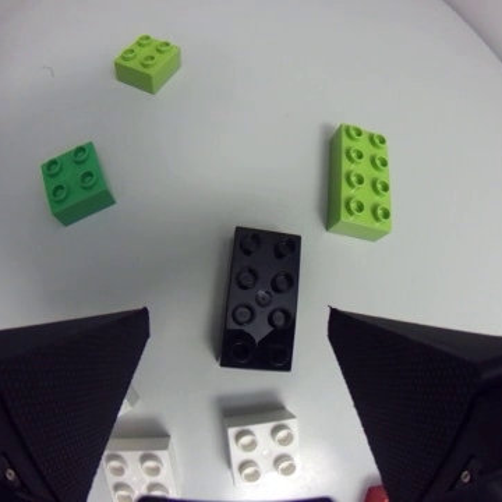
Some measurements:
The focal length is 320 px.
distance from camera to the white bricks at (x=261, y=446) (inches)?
4.6 in

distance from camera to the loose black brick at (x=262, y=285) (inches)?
5.4 in

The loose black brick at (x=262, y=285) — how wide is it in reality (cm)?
3.1 cm

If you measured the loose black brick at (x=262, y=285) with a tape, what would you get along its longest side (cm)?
6.2 cm

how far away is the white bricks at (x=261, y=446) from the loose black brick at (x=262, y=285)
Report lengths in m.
0.073 m

